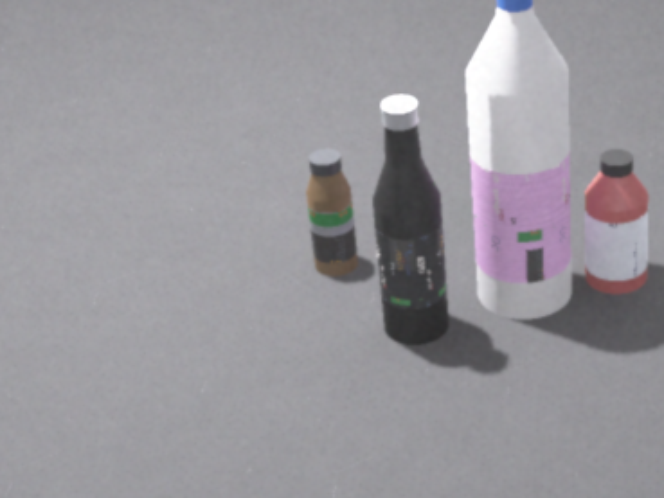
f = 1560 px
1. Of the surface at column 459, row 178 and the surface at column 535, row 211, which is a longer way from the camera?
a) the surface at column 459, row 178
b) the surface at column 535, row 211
a) the surface at column 459, row 178
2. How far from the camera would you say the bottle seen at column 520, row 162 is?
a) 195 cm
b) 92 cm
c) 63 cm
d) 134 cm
d) 134 cm
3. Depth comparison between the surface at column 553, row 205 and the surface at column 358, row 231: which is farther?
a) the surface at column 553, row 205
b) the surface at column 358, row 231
b) the surface at column 358, row 231
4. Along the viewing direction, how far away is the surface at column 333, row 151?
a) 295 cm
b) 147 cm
b) 147 cm
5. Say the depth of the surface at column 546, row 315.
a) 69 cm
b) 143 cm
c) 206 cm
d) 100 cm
b) 143 cm
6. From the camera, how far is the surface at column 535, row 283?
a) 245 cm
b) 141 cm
b) 141 cm
